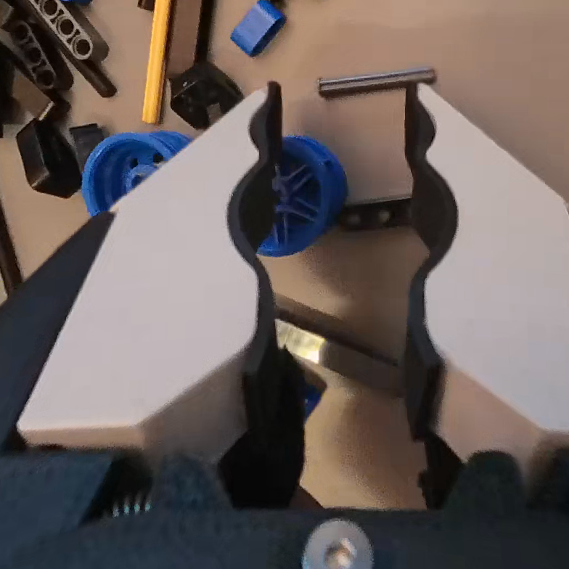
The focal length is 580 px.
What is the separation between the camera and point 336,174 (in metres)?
0.153

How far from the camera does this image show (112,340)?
0.257ft

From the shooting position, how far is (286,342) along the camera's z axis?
0.173 m

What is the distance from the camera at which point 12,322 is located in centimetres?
8.2

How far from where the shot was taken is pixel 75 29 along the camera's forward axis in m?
0.165

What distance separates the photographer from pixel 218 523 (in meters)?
0.059

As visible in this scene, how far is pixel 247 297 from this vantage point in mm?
82
